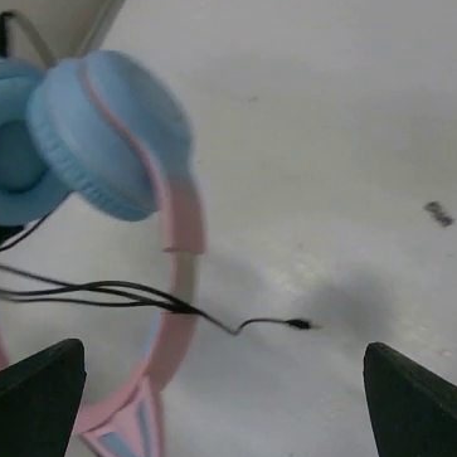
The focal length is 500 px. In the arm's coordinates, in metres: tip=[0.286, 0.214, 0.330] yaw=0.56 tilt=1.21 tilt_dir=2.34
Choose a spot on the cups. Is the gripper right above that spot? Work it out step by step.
Cups: pixel (67, 134)
Spot straight below the gripper: (409, 404)
Offset right in the image ≈ -0.087 m
Offset up in the image ≈ 0.104 m
Image right, in the arm's axes = (cos(yaw), sin(yaw)) = (cos(0.56), sin(0.56)) = (0.847, 0.531)
Image up, in the arm's axes = (-sin(yaw), cos(yaw)) = (-0.531, 0.847)
Move = offset right · image right + offset up · image up = -0.087 · (0.847, 0.531) + 0.104 · (-0.531, 0.847) = (-0.129, 0.042) m
New position = tip + move = (0.286, 0.214) + (-0.129, 0.042) = (0.157, 0.256) m
Distance to move = √((-0.129)² + 0.042²) = 0.136 m
Lined up (within 0.02 m)? 0.136 ≥ 0.02, so no
